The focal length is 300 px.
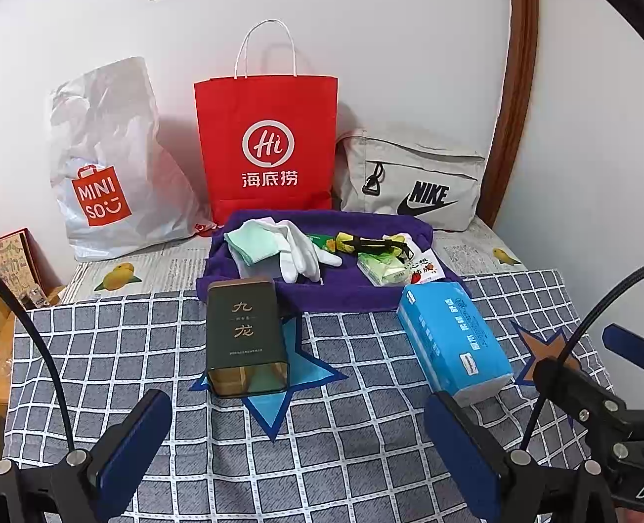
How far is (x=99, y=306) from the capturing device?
337mm

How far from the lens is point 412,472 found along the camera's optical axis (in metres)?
0.235

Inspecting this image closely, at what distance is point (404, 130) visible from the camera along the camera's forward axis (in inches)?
22.58

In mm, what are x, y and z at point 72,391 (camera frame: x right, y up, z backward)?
(-301, -146, -249)

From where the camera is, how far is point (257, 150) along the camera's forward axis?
47.9 centimetres

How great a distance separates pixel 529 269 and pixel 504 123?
399 mm

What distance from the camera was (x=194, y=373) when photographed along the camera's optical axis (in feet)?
0.988

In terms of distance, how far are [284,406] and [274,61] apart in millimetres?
599

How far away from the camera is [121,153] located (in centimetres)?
34.7

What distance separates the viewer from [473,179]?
59.2 centimetres

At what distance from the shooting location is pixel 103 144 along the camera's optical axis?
326mm

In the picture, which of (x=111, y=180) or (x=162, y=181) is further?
(x=162, y=181)

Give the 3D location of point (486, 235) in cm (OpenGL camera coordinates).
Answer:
(38.4, 7.2, -63.9)

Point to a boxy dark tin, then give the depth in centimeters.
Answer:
(246, 338), 27.9 centimeters

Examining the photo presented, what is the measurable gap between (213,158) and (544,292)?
2.133 ft

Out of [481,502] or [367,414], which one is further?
[367,414]

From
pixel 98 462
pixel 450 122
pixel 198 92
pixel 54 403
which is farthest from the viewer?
pixel 450 122

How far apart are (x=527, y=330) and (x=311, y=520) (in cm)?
42.4
